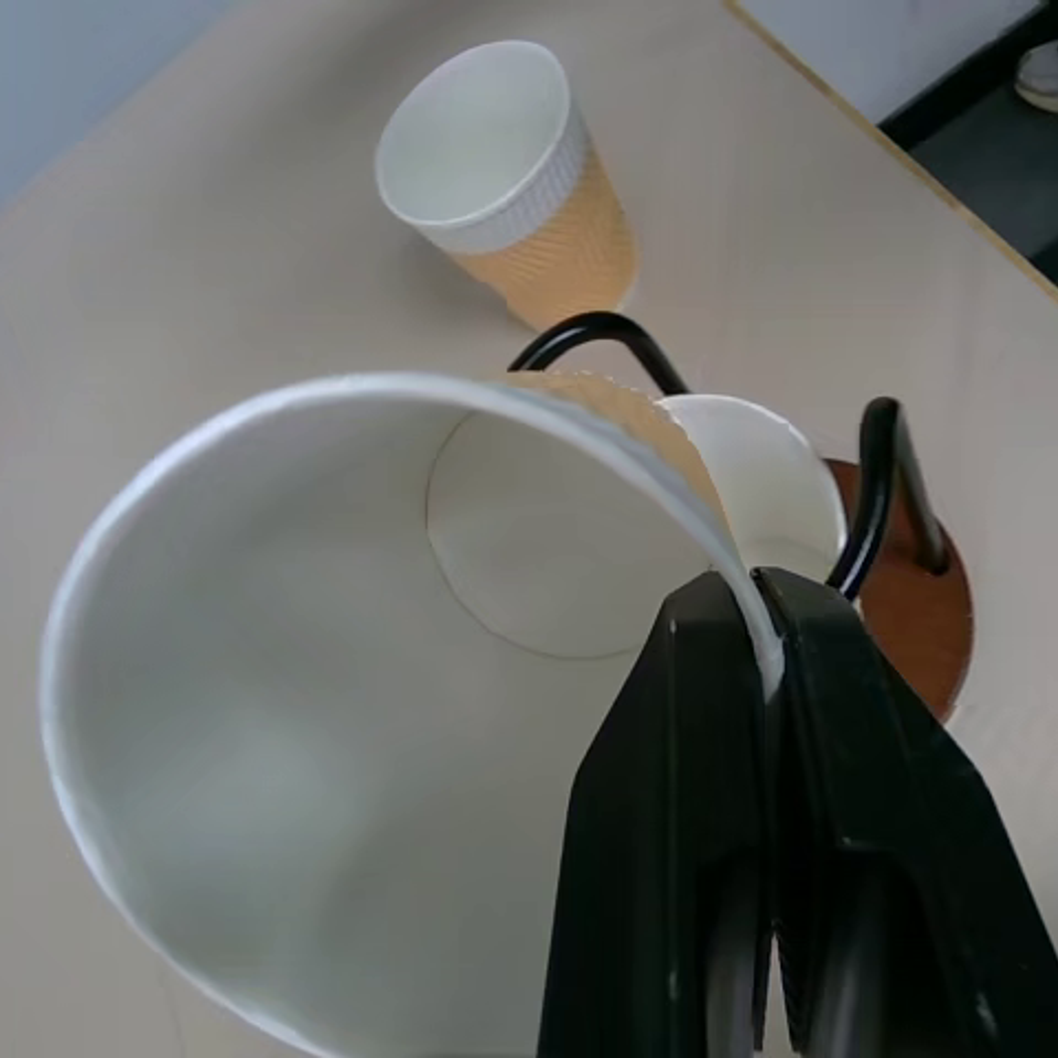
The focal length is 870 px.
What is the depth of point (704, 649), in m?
0.073
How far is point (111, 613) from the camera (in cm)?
7.3
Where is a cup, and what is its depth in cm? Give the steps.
Location: (532, 188)
Endpoints: (417, 230), (596, 156)
Size in pixels = √((596 - 417)² + (230 - 156)²) = 194 px
Physical size ≈ 6.0 cm
Depth = focal length × physical size / size in pixels = 870 × 6.0 / 194 = 26.9 cm
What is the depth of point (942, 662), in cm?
23.7
